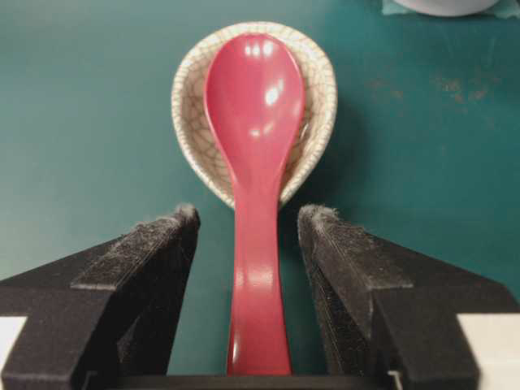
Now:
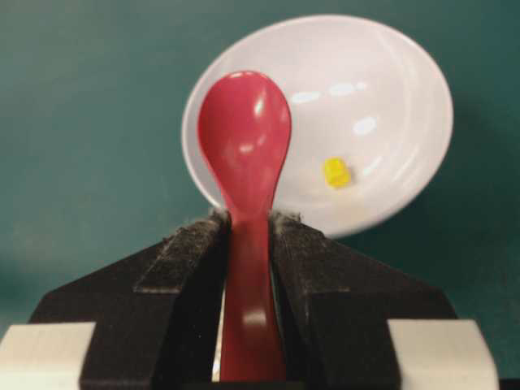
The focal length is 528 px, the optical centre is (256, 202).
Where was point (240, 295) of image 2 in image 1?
moved
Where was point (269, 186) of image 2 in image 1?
moved
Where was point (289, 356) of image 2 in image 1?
on the gripper
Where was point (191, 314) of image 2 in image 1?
on the gripper
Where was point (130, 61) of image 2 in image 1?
out of view
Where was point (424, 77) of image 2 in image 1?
out of view
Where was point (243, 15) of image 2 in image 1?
out of view
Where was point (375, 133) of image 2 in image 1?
out of view
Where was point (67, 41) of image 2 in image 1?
out of view
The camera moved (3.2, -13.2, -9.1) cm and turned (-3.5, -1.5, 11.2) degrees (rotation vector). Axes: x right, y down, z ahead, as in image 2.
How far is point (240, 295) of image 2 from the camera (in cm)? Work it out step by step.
Same point in image 1: it moved, so can't triangulate
Estimated depth: about 13.1 cm
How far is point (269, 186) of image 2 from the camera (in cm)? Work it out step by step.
Same point in image 1: it moved, so can't triangulate
Estimated depth: about 16.3 cm
